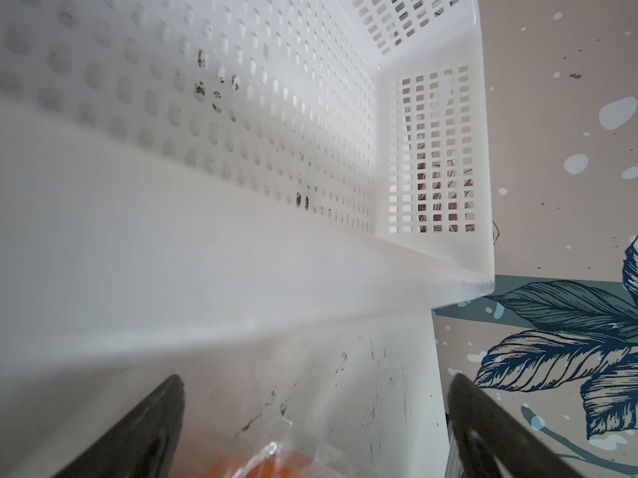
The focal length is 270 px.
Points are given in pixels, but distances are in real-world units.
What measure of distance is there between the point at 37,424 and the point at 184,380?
48 mm

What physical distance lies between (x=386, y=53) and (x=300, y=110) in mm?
158

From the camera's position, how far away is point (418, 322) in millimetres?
404

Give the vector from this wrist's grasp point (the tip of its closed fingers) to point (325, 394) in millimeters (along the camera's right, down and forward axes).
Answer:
(6, 64, 114)

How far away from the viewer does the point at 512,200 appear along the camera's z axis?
1.338 ft

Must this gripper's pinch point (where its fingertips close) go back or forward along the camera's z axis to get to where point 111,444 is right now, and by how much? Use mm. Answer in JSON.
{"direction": "back", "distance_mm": 32}

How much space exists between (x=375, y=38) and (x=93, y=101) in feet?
0.858

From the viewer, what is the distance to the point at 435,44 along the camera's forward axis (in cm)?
27.0

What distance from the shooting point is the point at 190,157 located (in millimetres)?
129

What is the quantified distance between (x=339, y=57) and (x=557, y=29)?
1.024 feet

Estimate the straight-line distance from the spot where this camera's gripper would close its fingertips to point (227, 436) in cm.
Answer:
7.9

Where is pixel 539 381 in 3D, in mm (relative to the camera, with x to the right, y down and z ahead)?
(363, 220, 452)

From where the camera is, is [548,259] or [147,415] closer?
[147,415]

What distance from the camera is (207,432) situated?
5.14 inches

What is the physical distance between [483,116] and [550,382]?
0.433 meters

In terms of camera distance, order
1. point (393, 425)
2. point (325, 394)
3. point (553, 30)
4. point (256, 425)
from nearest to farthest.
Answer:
point (256, 425) → point (325, 394) → point (393, 425) → point (553, 30)

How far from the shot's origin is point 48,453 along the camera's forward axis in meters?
0.086

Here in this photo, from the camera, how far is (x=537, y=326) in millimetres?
432

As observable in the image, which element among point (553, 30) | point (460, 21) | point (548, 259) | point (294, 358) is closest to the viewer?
point (294, 358)

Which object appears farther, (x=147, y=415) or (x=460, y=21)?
(x=460, y=21)

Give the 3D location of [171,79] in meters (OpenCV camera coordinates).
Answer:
(-0.069, -0.070, 0.123)

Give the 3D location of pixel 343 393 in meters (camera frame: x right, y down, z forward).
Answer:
(0.020, 0.122, 0.230)

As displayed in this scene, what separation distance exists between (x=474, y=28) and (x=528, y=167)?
219 mm

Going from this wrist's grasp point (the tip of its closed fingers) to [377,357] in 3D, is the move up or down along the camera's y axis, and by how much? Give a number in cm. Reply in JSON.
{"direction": "down", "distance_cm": 6.8}

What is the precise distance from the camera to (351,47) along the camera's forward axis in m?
0.263

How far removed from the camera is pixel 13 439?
0.080 m

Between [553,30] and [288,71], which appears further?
[553,30]
